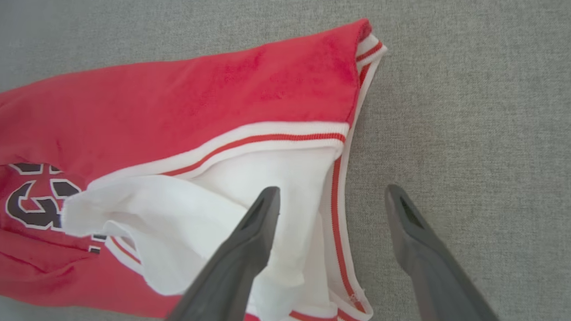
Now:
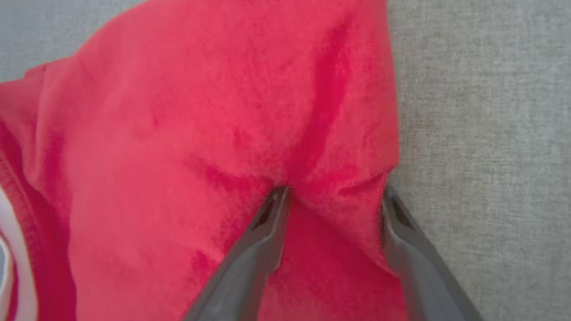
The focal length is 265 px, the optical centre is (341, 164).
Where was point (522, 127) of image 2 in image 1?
[395, 86]
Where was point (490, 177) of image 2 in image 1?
[379, 116]
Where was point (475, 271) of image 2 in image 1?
[374, 174]
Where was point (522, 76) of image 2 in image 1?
[394, 57]
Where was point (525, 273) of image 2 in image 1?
[403, 172]
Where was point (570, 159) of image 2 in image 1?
[422, 102]
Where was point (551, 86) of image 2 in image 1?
[410, 62]
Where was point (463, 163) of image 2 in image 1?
[364, 109]
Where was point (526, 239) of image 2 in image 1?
[401, 150]
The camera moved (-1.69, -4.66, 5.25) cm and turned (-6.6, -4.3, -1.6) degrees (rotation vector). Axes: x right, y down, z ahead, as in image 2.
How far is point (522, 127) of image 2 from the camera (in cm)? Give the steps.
Match in image 1: (395, 86)
Lens distortion: small
With the camera's turn undone = (395, 86) rotated by (6.6, 4.3, 1.6) degrees = (422, 52)
Disparity in x = 422 - 522 = -100 px
Pixels from centre = 422 - 341 = 81 px
Depth = (focal length * move right - pixels from centre * move ahead) / disparity = (265 * (-1.69) - 81 * 5.25) / (-100) = (-447.85 - 425.25) / (-100) = -873.1 / (-100) = 8.7 cm
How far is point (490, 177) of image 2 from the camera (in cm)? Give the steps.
Match in image 1: (379, 116)
Lens distortion: small
With the camera's turn undone = (379, 116) rotated by (6.6, 4.3, 1.6) degrees = (403, 84)
Disparity in y = 84 - 177 = -93 px
Pixels from centre = 84 - 164 = -80 px
Depth = (focal length * move down - pixels from centre * move ahead) / disparity = (265 * (-4.66) - (-80) * 5.25) / (-93) = (-1234.9 - (-420)) / (-93) = -814.9 / (-93) = 8.8 cm
